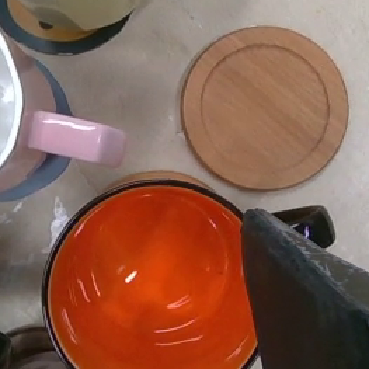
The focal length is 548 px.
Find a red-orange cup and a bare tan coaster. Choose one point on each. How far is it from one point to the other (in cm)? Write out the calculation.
Red-orange cup: pixel (151, 295), depth ≈ 29.0 cm
Bare tan coaster: pixel (264, 108), depth ≈ 29.7 cm
Offset in the image plane ≈ 11.7 cm
Depth offset = 29.7 − 29.0 = 0.7 cm
Straight-line distance = √(offset in the image plane² + depth offset²) = √(11.7² + 0.7²) = 11.7 cm
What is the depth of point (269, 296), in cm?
12.0
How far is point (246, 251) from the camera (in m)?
0.142
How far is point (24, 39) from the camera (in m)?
0.311
